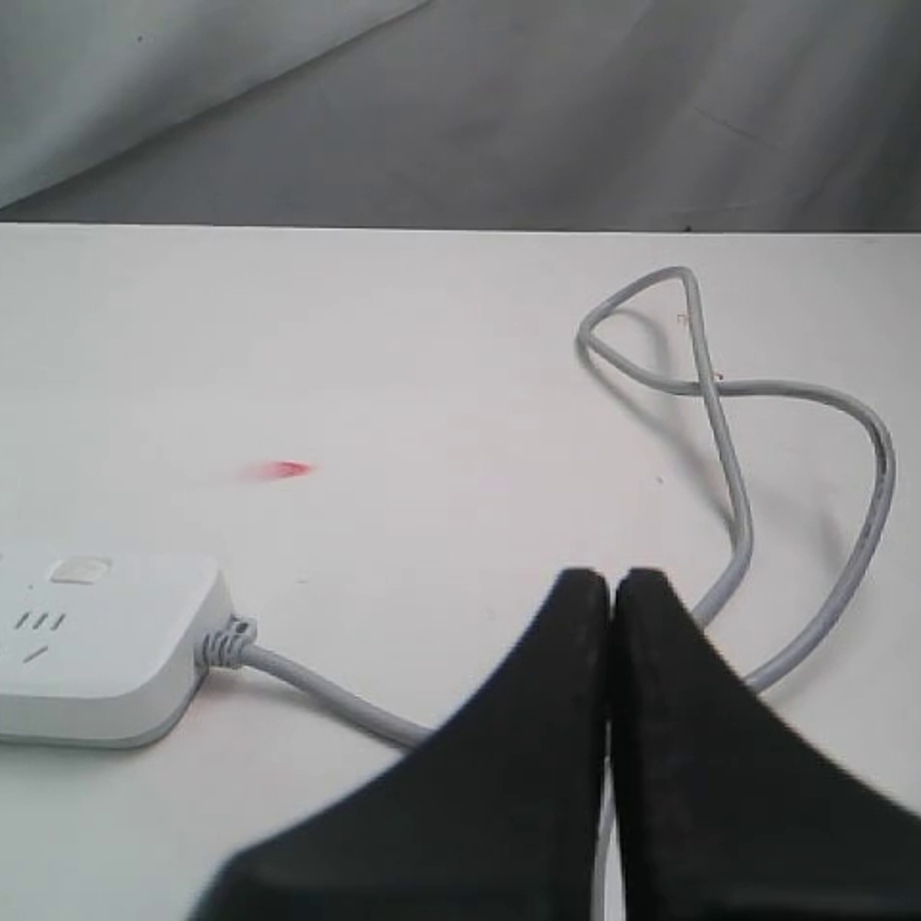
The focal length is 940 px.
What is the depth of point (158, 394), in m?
0.492
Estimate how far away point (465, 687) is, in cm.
33.8
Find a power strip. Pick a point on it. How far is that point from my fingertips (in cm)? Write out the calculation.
Where the fingertips would meet: at (610, 684), depth: about 12.0 cm
Power strip: at (93, 641), depth: about 31.5 cm
Forward = object depth - fingertip depth = 31.5 - 12.0 = 19.5 cm
Right of the fingertips: about -16.8 cm
Down from the fingertips: about 4.0 cm
Straight-line distance = sqrt(forward^2 + right^2 + down^2) = sqrt(19.5^2 + (-16.8)^2 + 4.0^2) = 26.0 cm
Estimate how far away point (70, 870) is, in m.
0.283
